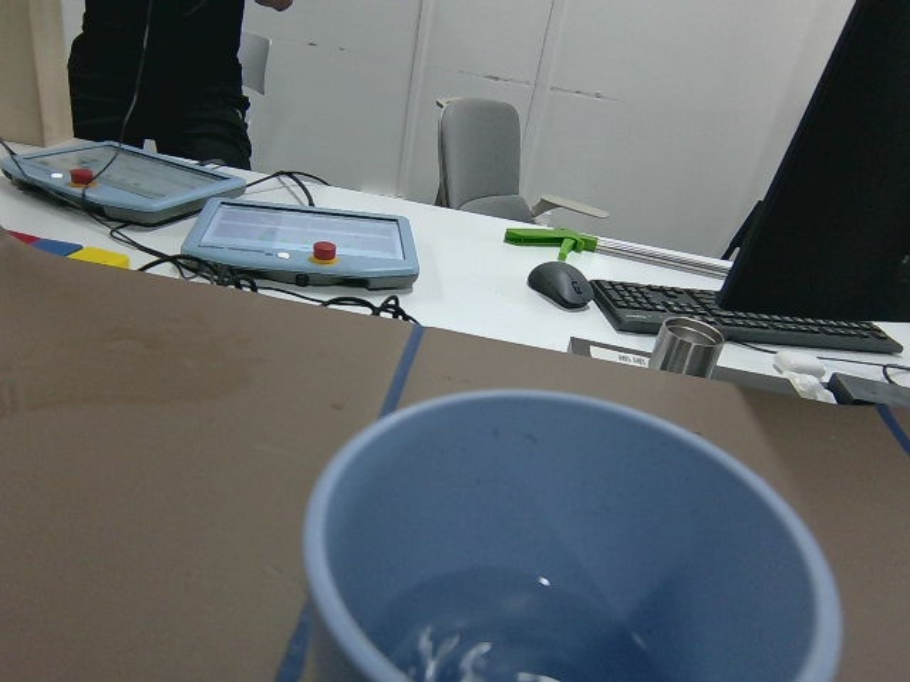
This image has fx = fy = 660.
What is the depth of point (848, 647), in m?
0.330
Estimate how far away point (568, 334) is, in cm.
82.7
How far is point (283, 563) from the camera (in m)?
0.319
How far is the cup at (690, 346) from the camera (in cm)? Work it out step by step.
Physical span ≈ 5.3 cm
Opposite edges: (657, 339), (718, 353)
Apparent span = √((718 − 657)² + (353 − 339)²) = 63 px
Distance = focal length × physical span / apparent span = 660 × 5.3 / 63 = 55.5 cm
